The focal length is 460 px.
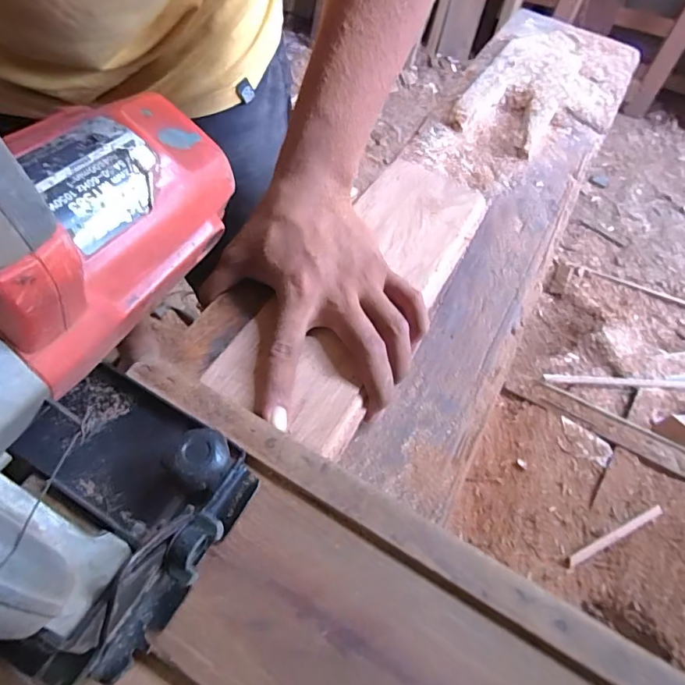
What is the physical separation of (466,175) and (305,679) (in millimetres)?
475

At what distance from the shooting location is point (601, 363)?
3.323ft

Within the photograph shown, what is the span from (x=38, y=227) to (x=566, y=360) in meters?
1.053

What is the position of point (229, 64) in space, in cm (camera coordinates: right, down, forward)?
(-9.9, -24.4, 40.6)

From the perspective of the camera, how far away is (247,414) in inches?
10.85

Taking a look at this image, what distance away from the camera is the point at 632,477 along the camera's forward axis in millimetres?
783

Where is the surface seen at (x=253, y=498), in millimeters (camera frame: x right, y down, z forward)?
(-48, 85, 252)

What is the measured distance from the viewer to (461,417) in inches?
13.62

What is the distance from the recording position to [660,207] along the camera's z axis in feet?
4.826

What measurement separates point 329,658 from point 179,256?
0.207m

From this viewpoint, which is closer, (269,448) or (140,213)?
(140,213)

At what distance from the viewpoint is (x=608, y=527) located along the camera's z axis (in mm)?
719

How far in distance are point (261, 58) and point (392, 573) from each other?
17.27 inches

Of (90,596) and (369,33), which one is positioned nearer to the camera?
(90,596)

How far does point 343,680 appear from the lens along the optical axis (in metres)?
0.214

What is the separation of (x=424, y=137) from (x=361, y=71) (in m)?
0.248

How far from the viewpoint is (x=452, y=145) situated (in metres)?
0.532

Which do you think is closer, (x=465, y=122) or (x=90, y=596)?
(x=90, y=596)

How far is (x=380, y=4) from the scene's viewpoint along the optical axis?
294 millimetres

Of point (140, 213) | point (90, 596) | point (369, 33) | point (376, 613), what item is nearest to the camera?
point (90, 596)

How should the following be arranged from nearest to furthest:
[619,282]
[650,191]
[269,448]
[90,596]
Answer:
[90,596] → [269,448] → [619,282] → [650,191]

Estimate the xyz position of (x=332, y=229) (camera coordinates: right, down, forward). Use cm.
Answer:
(-0.7, -8.0, 32.9)

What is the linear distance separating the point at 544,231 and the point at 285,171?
0.282m
